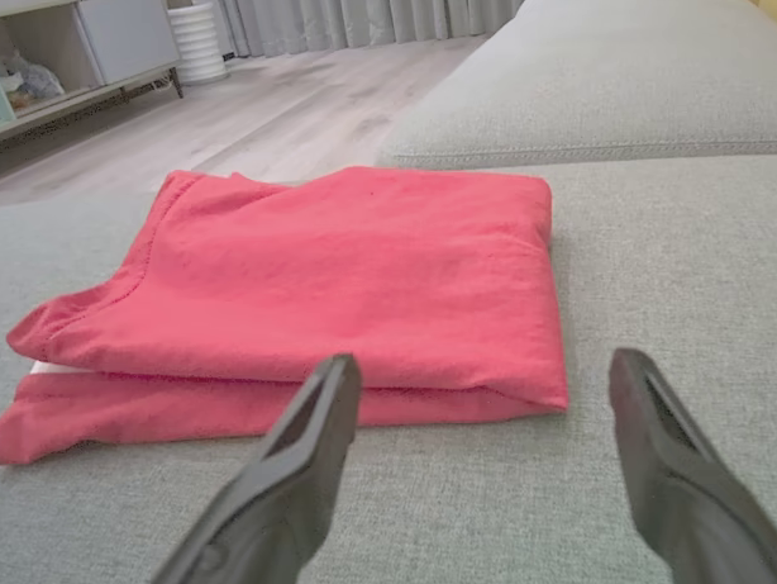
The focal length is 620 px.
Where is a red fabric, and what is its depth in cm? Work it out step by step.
Position in the image: (381, 266)
Endpoints: (16, 325), (552, 277)
Size in pixels = √((552 - 16)² + (325 - 277)²) = 538 px
True size ≈ 20.9 cm
Distance = focal length · true size / size in pixels = 620 · 20.9 / 538 = 24.1 cm
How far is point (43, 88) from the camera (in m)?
2.409
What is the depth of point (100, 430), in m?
0.227
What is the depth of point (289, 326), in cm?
23.9
